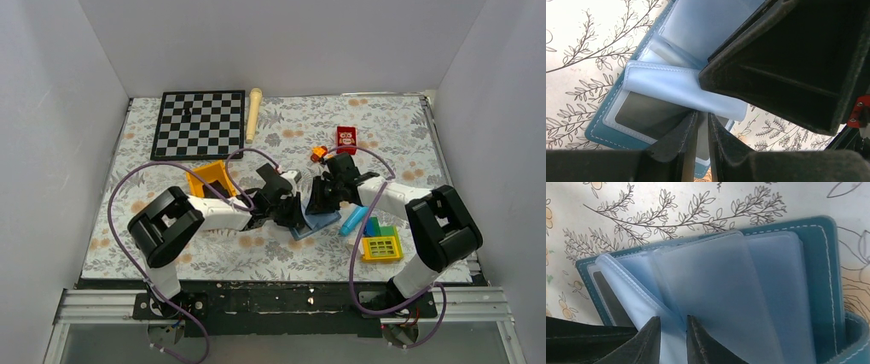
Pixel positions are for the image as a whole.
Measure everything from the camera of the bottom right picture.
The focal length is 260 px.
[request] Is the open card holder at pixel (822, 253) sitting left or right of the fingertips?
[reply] I'm going with right.
